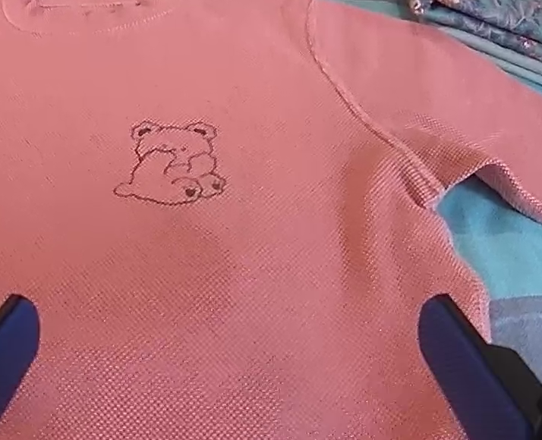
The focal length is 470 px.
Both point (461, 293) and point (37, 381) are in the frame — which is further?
point (461, 293)

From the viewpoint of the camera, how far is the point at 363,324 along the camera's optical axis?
17.1 cm

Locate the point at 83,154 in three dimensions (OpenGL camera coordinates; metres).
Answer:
(-0.088, 0.030, -0.207)

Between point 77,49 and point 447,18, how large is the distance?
0.25m

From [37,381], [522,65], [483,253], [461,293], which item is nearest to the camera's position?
[37,381]

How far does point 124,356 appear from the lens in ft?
0.51

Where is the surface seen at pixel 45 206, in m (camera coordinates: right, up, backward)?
(-0.098, 0.004, -0.188)

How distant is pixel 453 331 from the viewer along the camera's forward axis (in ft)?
0.32

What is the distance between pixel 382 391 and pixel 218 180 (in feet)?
0.37

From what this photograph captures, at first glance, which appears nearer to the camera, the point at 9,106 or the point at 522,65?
the point at 9,106

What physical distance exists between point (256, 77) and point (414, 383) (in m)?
0.18

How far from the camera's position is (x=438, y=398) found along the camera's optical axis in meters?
0.15

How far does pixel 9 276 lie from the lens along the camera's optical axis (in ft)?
0.54

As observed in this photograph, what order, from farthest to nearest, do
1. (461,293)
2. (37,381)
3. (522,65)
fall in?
(522,65) → (461,293) → (37,381)

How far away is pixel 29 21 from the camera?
0.27 meters

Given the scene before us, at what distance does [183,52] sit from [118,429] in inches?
8.17

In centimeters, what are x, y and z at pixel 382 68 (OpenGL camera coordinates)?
(6.8, 8.9, -26.5)

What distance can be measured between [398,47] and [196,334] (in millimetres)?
218

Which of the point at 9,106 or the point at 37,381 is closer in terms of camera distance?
the point at 37,381

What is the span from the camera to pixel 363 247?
0.626 feet

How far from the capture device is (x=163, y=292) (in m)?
0.17

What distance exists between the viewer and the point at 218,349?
0.529 ft

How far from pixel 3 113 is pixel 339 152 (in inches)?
7.00
